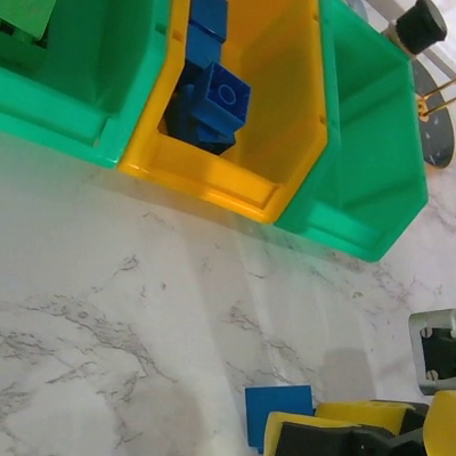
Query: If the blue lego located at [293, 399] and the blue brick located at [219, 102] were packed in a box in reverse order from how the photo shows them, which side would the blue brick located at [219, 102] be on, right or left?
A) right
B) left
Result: A
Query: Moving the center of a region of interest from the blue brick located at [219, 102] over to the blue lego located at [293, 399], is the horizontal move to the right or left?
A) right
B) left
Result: A
